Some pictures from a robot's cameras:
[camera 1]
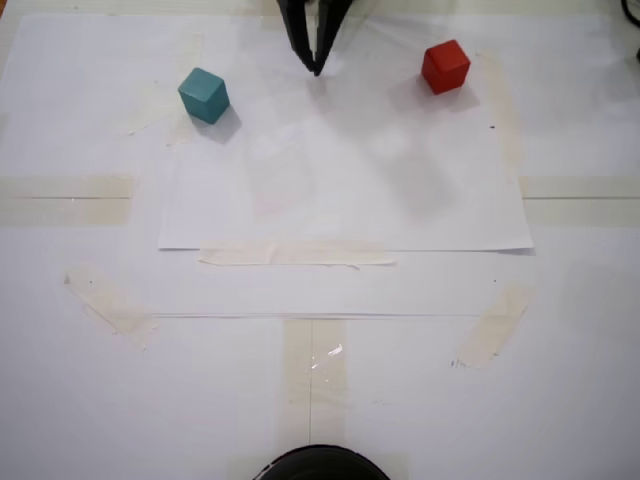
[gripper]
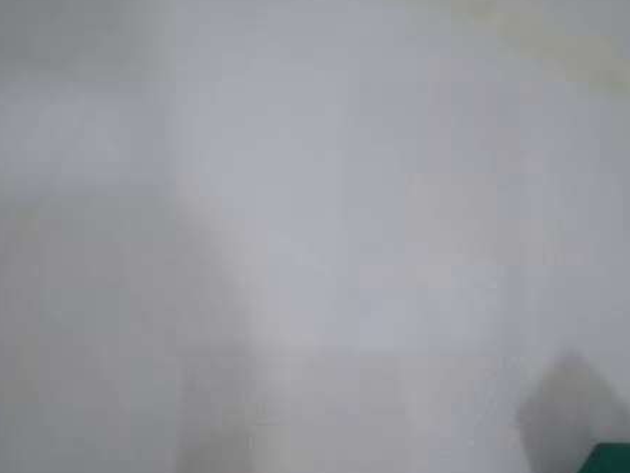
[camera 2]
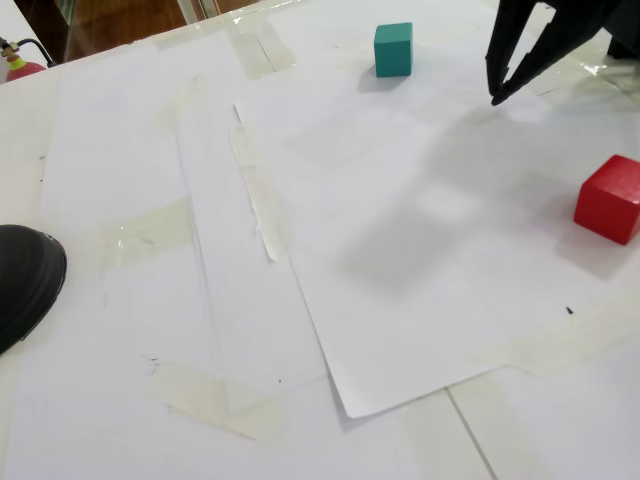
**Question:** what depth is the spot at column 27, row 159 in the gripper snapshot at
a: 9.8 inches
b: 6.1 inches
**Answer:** b

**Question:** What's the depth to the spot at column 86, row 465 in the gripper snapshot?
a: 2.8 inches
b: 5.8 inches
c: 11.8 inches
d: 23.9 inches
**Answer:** b

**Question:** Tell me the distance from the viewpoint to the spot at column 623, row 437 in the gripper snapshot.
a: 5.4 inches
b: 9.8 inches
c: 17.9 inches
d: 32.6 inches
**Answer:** b

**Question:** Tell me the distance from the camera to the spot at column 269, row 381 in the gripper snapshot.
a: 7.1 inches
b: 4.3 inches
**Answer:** a

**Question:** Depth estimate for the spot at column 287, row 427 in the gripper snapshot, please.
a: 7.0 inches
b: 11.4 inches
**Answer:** a

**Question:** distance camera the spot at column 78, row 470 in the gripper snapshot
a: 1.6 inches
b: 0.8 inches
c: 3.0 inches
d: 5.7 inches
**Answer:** d

